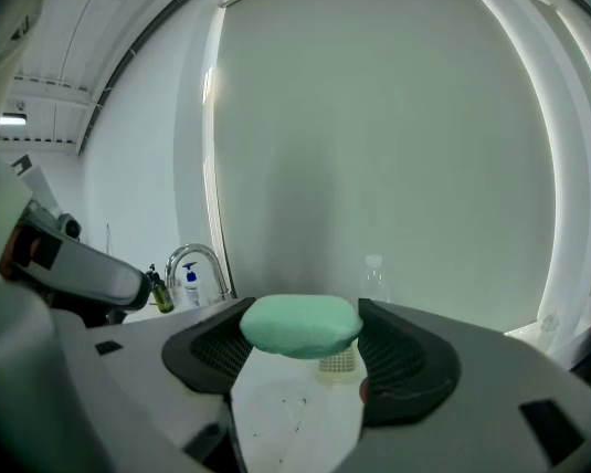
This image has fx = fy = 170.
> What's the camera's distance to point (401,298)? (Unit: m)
Around 0.51 m.
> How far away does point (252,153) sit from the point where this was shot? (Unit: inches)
That's 23 in.
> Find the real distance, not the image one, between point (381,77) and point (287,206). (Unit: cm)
~56 cm
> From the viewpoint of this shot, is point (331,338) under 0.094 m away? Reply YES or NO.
YES.
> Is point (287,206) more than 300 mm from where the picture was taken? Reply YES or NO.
YES.
